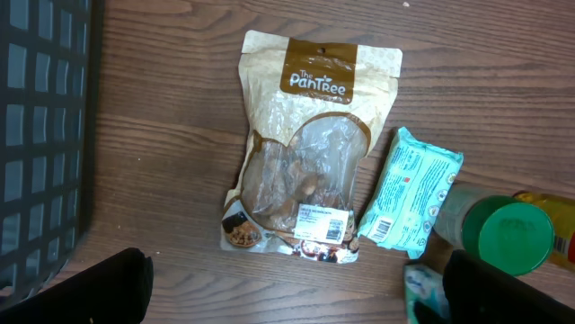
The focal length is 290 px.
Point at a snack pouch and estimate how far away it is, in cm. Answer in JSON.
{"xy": [320, 86], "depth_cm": 27.5}
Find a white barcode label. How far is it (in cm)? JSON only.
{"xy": [322, 221], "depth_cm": 28.5}
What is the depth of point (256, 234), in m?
0.298
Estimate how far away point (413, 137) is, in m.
0.317
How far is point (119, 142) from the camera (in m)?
0.304
